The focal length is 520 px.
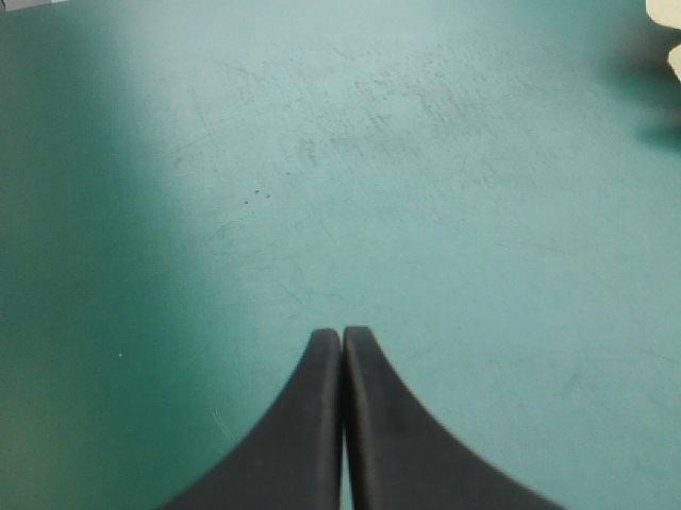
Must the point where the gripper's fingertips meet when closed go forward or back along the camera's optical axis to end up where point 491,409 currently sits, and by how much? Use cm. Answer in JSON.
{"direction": "forward", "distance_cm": 15.8}

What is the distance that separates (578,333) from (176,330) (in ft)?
0.777

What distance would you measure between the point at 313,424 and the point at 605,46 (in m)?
0.571

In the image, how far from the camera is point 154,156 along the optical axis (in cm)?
43.2

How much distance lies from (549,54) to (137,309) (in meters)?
0.446

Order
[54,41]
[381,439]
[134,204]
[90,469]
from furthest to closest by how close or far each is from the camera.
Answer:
[54,41], [134,204], [90,469], [381,439]

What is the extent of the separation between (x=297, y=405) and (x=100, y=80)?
51.4 centimetres

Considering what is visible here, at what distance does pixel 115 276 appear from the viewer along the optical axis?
1.139 feet

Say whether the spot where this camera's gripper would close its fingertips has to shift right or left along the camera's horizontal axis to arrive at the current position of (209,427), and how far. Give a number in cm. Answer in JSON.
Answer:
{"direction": "left", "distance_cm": 6.8}

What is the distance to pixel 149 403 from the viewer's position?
0.288 metres

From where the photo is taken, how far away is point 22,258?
0.361 m

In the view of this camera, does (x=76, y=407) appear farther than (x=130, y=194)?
No

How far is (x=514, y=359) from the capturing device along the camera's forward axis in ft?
0.976

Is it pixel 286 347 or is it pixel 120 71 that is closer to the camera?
pixel 286 347

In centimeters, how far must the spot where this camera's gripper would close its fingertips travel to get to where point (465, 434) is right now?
17.9

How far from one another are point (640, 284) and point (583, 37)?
0.322 metres

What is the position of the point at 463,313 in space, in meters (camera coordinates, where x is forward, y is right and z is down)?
(0.319, 0.077, 0.052)

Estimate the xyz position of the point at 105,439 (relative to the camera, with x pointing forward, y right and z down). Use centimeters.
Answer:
(27.5, -11.9, 10.9)

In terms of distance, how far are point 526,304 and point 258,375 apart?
166 millimetres

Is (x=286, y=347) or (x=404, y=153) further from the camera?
(x=404, y=153)

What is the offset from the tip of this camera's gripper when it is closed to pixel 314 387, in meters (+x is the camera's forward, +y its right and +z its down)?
(-0.031, -0.005, -0.005)

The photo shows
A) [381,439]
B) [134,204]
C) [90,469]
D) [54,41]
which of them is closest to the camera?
[381,439]

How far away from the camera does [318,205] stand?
1.270ft

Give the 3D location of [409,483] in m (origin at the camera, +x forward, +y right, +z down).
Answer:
(0.062, 0.009, 0.030)

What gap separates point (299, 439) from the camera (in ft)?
0.245

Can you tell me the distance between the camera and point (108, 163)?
0.427m

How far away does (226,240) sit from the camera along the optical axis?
366 mm
